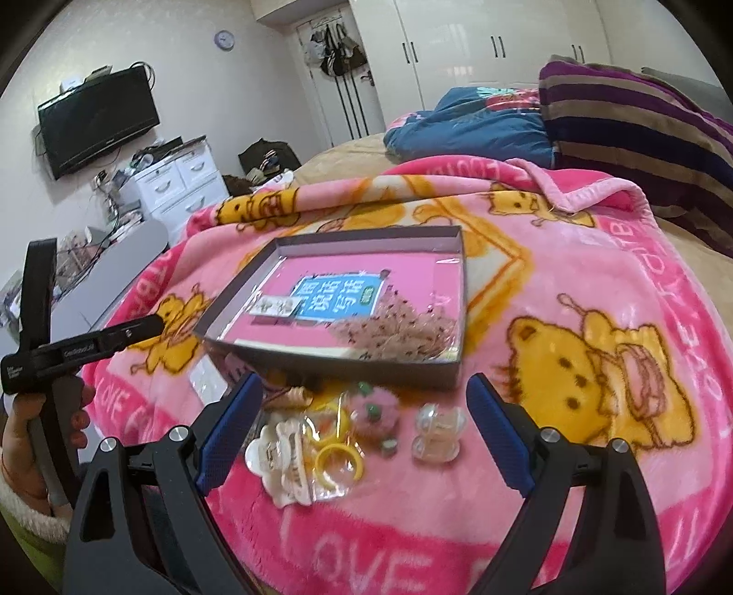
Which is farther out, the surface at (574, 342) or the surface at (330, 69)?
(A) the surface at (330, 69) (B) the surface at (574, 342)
(A)
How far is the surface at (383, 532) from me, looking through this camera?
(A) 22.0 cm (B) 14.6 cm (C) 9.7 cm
(B)
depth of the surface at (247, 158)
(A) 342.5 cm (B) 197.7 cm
(B)
